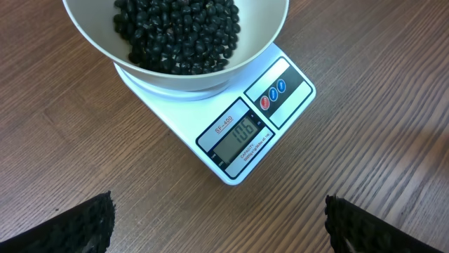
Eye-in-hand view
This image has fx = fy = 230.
Relative to the gripper, how far over to the left or right is the white scale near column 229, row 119? I need it in centimeters. Number only. Positive means right.
Answer: 0.5
sideways move needed to align with the display near column 237, row 139? I need it in centimeters. Number only. Use signs: + is right.
Answer: 1.3
Distance of the bowl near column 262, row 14 from the gripper fingertips? I need it in centimeters. Number only.
Answer: 18.7
Give the along-axis distance from the fingertip plane to the white scale. I need it in centimeters. Number only.
Answer: 14.4
How far forward of the tool tip is the display near column 237, row 139, along the tool axis? I need it in centimeters. Number only.
Answer: 13.5
